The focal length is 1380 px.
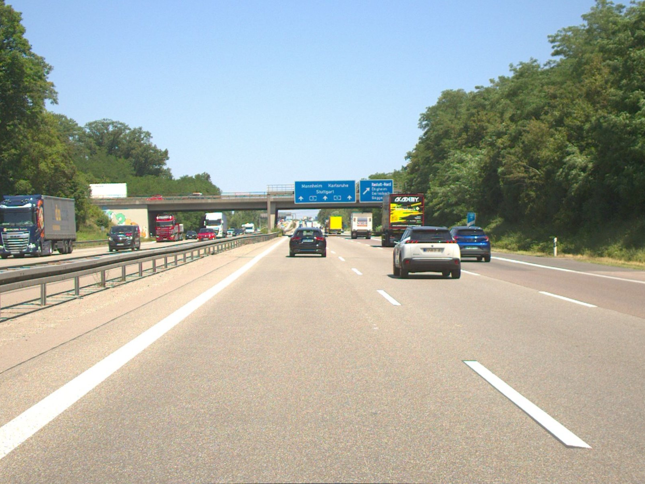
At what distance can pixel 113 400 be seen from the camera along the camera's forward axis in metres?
12.0

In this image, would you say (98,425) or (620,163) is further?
(620,163)

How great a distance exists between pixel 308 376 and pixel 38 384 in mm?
2716

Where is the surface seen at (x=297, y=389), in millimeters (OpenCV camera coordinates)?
(-236, 1369, 12890)

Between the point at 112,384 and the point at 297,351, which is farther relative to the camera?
the point at 297,351

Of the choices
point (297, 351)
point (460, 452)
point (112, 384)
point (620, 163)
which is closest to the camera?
point (460, 452)

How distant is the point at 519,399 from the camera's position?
1226 centimetres

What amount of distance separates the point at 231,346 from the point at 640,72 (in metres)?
57.0

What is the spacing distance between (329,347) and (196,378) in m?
3.86

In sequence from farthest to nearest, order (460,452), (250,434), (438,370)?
(438,370), (250,434), (460,452)

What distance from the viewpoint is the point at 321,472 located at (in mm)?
8507

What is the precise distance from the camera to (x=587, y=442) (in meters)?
9.84

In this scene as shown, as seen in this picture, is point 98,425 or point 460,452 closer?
point 460,452

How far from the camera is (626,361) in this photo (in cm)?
1581

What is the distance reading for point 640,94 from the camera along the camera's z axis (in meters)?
70.2

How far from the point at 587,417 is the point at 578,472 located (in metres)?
2.65

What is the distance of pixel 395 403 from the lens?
1188 centimetres

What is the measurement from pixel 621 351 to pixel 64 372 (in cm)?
702

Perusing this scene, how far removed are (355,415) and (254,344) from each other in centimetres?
655

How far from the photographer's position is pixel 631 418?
1124 cm

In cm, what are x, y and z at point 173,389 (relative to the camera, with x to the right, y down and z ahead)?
(-139, 136, 1284)

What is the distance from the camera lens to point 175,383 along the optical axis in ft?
43.7

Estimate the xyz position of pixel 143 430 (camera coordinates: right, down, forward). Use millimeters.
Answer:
(-1335, 1398, 10286)
